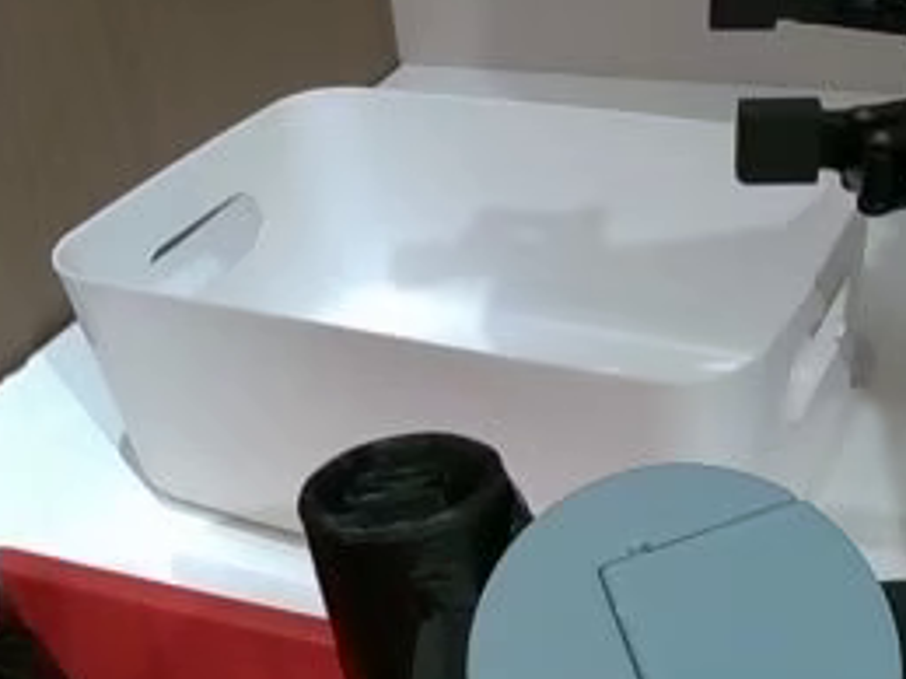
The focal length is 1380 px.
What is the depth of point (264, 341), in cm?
49.9
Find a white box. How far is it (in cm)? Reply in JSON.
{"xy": [554, 281], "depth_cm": 68.5}
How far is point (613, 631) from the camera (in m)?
0.163
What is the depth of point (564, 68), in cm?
98.7
